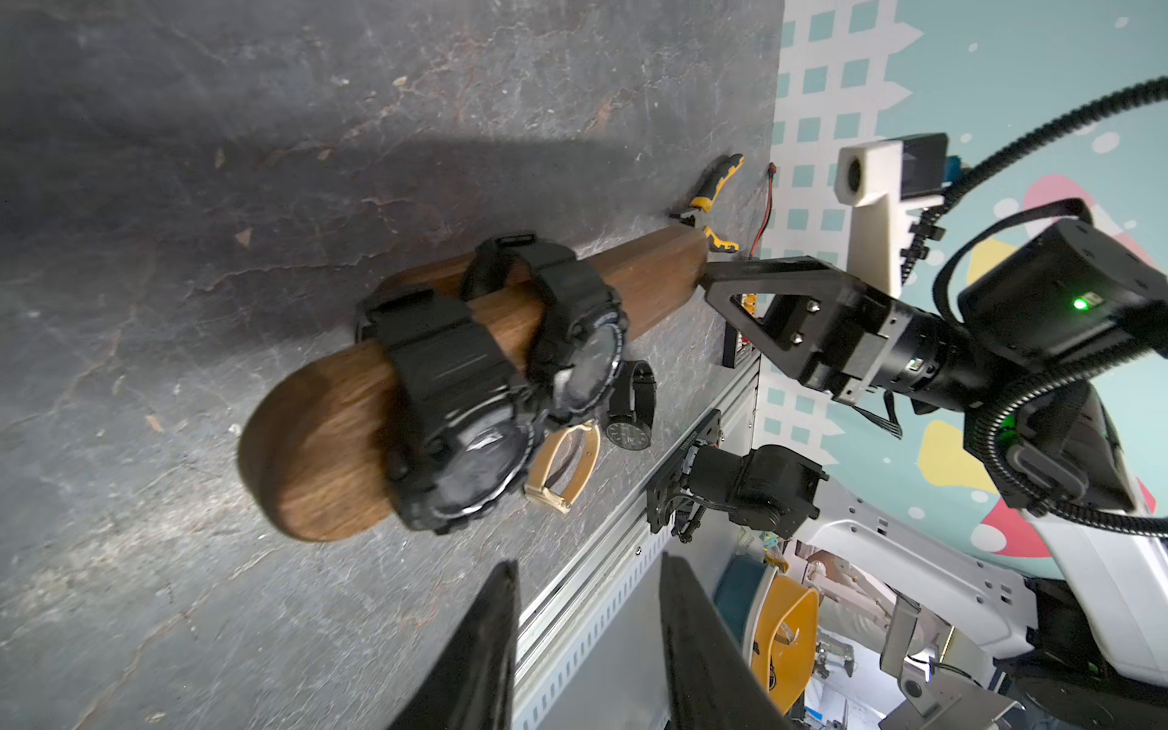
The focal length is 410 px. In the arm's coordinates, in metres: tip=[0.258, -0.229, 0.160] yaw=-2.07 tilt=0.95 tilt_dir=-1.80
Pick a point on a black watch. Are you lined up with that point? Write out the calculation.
Black watch: pixel (472, 429)
Where the gripper would land if lowered vertically: (467, 511)
Error right in the image ≈ 0.000 m
Error up in the image ≈ 0.026 m
Image right, in the arm's axes = (cos(yaw), sin(yaw)) = (cos(-2.07), sin(-2.07)) = (-0.479, -0.878)
Image up, in the arm's axes = (-sin(yaw), cos(yaw)) = (0.878, -0.479)
Move = error right × image right + error up × image up = 0.000 × (-0.479, -0.878) + 0.026 × (0.878, -0.479) = (0.023, -0.012) m
New position = tip + move = (0.258, -0.229) + (0.023, -0.012) = (0.281, -0.241) m
Distance to move = √(0.023² + (-0.012)²) = 0.026 m
Lined up (within 0.02 m)? 0.026 ≥ 0.02, so no
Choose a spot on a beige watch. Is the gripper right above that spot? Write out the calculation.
Beige watch: pixel (541, 490)
Where the gripper would land if lowered vertically: (467, 511)
Error right in the image ≈ 0.112 m
Error up in the image ≈ -0.079 m (measured in the arm's xy plane; from this camera angle, the point appears above the landing spot)
Image right, in the arm's axes = (cos(yaw), sin(yaw)) = (cos(-2.07), sin(-2.07)) = (-0.479, -0.878)
Image up, in the arm's axes = (-sin(yaw), cos(yaw)) = (0.878, -0.479)
Move = error right × image right + error up × image up = 0.112 × (-0.479, -0.878) + (-0.079) × (0.878, -0.479) = (-0.123, -0.060) m
New position = tip + move = (0.258, -0.229) + (-0.123, -0.060) = (0.135, -0.289) m
Distance to move = √((-0.123)² + (-0.060)²) = 0.137 m
Lined up (within 0.02 m)? 0.137 ≥ 0.02, so no
